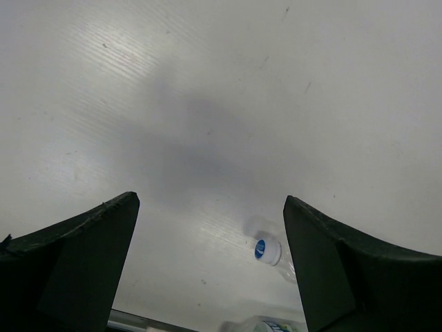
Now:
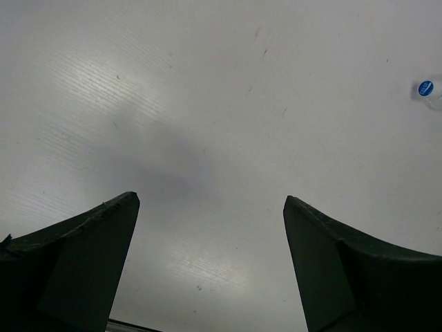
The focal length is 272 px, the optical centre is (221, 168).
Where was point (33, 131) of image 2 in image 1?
[12, 110]
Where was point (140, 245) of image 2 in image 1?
[138, 236]
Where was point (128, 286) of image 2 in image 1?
[126, 277]
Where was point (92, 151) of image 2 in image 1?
[80, 134]
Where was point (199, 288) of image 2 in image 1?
[204, 282]
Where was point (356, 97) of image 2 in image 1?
[401, 68]
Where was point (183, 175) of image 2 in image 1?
[184, 161]
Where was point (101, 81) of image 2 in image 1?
[85, 51]
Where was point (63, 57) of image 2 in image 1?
[38, 22]
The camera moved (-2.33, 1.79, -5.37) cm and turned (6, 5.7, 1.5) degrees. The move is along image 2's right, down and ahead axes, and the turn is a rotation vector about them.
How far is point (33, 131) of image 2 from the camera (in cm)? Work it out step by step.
Same point in image 1: (12, 110)
Lens distortion: small
With the camera's turn undone = (12, 110) rotated by (-6, -5.7, -1.5) degrees = (-32, 142)
Disparity in x = -32 − 33 = -65 px
Pixels from centre = -32 − 221 = -253 px
Depth = (focal length × move right − pixels from centre × move ahead) ÷ disparity = (272 × (-2.33) − (-253) × (-5.37)) ÷ (-65) = (-633.76 − 1358.61) ÷ (-65) = -1992.37 ÷ (-65) = 30.7 cm
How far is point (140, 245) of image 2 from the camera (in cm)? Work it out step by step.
Same point in image 1: (138, 236)
Lens distortion: small
With the camera's turn undone = (138, 236) rotated by (-6, -5.7, -1.5) degrees = (106, 273)
Disparity in x = 106 − 140 = -34 px
Pixels from centre = 106 − 221 = -115 px
Depth = (focal length × move right − pixels from centre × move ahead) ÷ disparity = (272 × (-2.33) − (-115) × (-5.37)) ÷ (-34) = (-633.76 − 617.55) ÷ (-34) = -1251.31 ÷ (-34) = 36.8 cm
